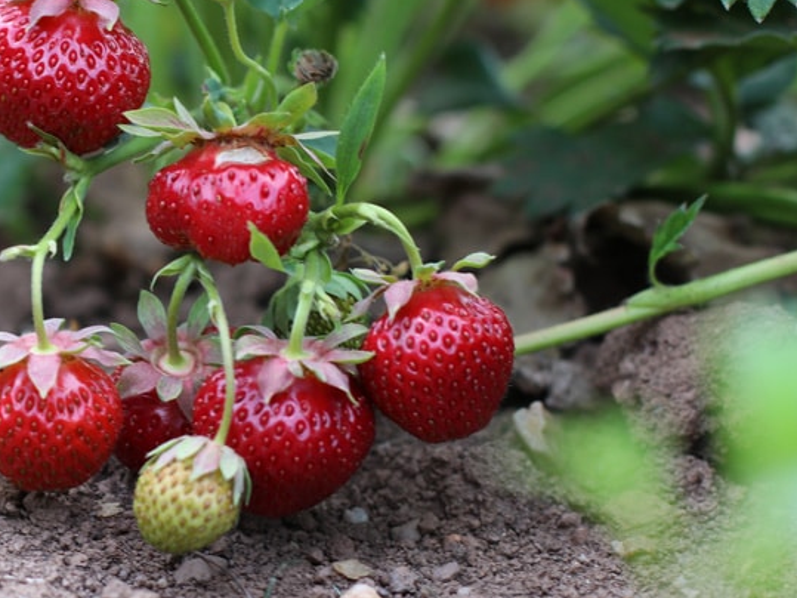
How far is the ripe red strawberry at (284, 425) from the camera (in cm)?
58.8
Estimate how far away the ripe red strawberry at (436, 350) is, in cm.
59.2
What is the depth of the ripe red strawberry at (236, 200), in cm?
58.7
